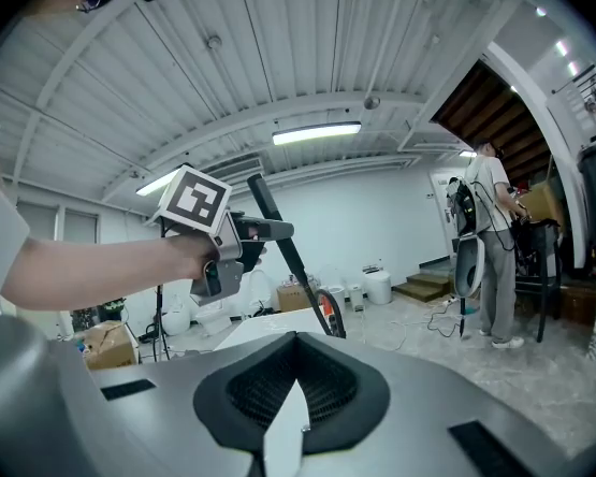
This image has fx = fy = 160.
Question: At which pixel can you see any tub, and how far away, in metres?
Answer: 213,318, 3.55 meters

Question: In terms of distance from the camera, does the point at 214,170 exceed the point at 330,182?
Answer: No

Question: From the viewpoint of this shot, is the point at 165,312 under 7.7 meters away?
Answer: Yes

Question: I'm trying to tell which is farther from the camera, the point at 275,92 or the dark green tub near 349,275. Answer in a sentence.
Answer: There isn't a dark green tub in this view.

